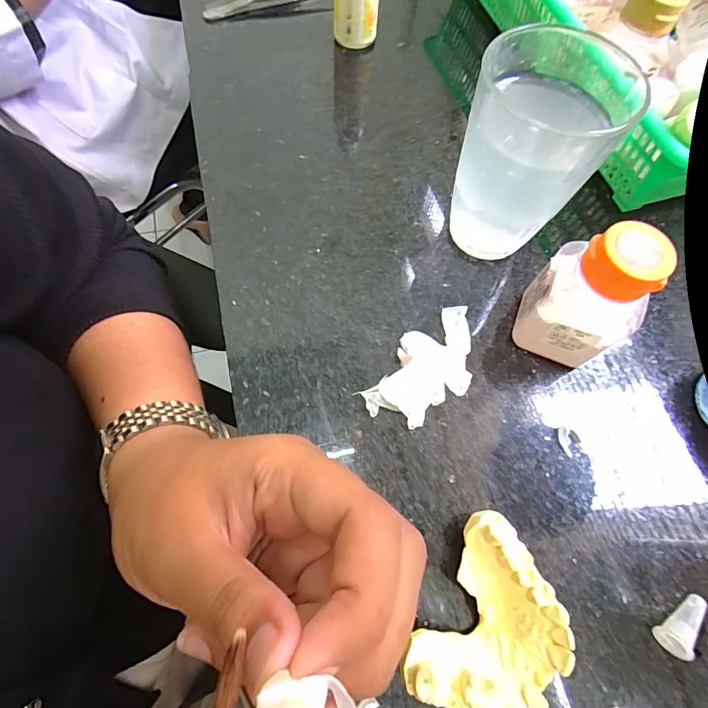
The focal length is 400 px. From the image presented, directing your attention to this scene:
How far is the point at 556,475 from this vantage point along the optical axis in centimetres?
19.6

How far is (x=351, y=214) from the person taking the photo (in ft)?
0.829

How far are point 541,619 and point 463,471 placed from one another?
63mm

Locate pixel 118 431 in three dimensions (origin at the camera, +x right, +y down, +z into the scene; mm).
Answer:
(-97, 32, 167)

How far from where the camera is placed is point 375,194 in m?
0.259

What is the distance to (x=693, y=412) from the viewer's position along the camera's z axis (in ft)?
0.683

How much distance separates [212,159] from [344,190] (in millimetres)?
89

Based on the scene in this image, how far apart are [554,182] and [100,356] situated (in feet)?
0.743

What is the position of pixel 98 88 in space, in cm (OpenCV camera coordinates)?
(-36.7, -38.1, 57.8)

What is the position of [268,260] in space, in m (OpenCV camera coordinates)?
(-0.050, -0.055, 0.236)

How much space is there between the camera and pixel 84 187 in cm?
23.5

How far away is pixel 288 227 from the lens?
0.247m

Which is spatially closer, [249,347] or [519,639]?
[519,639]

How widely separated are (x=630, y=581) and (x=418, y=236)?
203mm

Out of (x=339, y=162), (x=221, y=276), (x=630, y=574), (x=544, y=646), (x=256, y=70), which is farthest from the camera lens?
(x=256, y=70)

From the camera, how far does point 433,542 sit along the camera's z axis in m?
0.182

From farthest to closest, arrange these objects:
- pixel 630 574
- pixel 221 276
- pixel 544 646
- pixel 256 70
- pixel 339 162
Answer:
pixel 256 70, pixel 339 162, pixel 221 276, pixel 630 574, pixel 544 646

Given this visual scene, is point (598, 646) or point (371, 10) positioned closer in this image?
point (598, 646)

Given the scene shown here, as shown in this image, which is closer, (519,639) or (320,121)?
(519,639)

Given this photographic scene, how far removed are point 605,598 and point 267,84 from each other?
37.0 cm

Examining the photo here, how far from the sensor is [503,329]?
224 mm

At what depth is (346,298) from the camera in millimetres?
229

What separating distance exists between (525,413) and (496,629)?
3.79 inches
